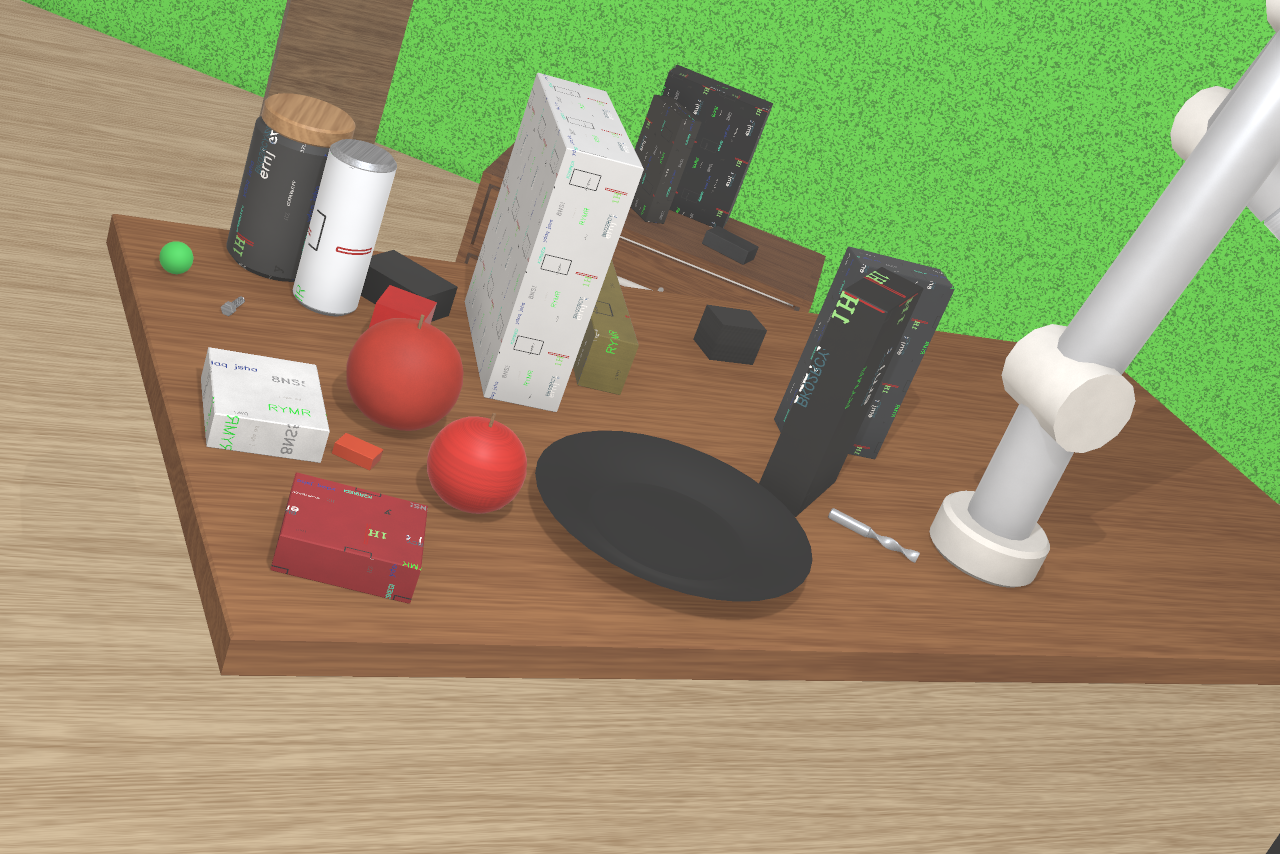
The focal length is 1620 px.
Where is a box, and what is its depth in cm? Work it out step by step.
Position in the image: (839, 387)
Opposite edges: (784, 504), (891, 272)
Span in the image = √((891 - 784)² + (504 - 272)²) = 255 px
Actual span ≈ 19.8 cm
Depth = focal length × actual span / span in the image = 1620 × 19.8 / 255 = 125.8 cm
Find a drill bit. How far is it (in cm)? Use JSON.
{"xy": [871, 533], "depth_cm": 127.6}
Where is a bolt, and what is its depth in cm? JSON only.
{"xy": [232, 306], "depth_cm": 124.2}
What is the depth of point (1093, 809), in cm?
269.3
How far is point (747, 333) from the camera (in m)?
1.48
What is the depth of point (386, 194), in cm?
126.6
